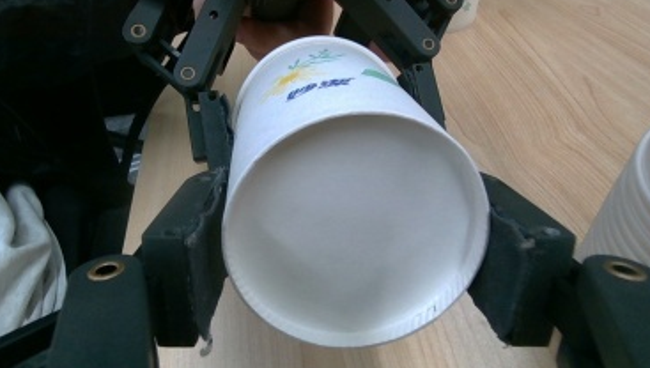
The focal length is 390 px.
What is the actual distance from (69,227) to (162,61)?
0.792ft

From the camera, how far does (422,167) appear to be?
0.247 ft

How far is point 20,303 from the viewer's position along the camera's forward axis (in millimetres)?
237

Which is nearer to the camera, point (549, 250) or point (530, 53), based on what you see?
point (549, 250)

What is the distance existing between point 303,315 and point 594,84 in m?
0.29

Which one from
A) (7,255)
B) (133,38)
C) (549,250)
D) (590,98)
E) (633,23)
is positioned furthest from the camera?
(633,23)

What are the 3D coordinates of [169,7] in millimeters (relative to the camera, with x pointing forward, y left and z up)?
(139, 58, 66)

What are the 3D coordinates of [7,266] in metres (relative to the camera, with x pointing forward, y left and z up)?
(0.241, 0.207, -0.054)

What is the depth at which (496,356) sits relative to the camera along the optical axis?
18.1cm

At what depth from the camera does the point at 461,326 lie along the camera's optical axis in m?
0.19

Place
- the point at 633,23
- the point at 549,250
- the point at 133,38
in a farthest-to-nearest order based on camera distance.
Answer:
the point at 633,23, the point at 133,38, the point at 549,250

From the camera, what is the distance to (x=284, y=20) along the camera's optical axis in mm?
193

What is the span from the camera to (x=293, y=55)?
0.10 m

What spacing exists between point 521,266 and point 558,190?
0.19 m

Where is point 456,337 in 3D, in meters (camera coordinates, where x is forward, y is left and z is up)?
(0.190, -0.063, -0.074)

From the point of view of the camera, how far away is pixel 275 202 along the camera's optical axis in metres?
0.07

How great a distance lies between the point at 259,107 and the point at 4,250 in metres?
0.26

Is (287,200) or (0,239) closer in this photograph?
(287,200)

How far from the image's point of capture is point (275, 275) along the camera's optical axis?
0.08 metres

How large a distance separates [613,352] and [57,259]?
32.9 centimetres

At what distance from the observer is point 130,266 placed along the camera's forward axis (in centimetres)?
6.6

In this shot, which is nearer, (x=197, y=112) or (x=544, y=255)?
(x=544, y=255)

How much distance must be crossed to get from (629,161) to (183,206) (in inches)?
5.47
